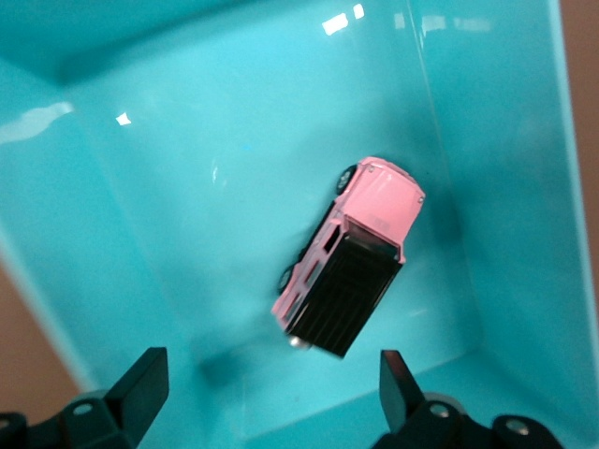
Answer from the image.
<question>what sideways move puts the gripper in line with the pink jeep toy?</question>
<answer>35 mm to the right</answer>
<question>The pink jeep toy: how far in front of the fingers, along the direction the hand points?</question>
<answer>~50 mm</answer>
<question>Give the up/down error between the gripper's forward axis and the pink jeep toy, measured in the wrist camera view.</question>
<answer>25 mm up</answer>
